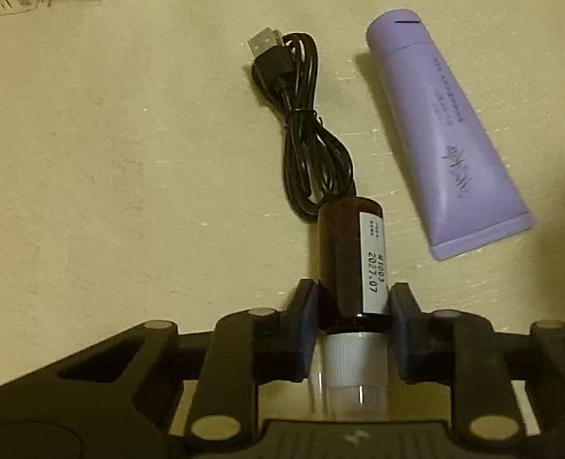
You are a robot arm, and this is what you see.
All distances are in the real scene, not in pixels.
Tell me how far it is between point x=144, y=285 and point x=13, y=170. A rough figure will do.
=> It's about 4 inches.
What's the depth of point x=144, y=285 in this frame? A rough figure will do.
=> Point x=144, y=285 sits about 7 inches away.
Give me the range from the camera to point x=13, y=170. A rough figure will do.
=> I'd say 9 inches.
How far apart, point to point, are point x=305, y=15 and point x=389, y=302? A rough figure will do.
=> Best guess: 7 inches.
Camera-to-point x=305, y=15 range? A rough figure will do.
=> That's 9 inches.
I'd like to know which is nearer the camera: point x=238, y=408 or point x=457, y=261.
=> point x=238, y=408
Range to point x=389, y=302? A rough figure will do.
=> Around 6 inches.
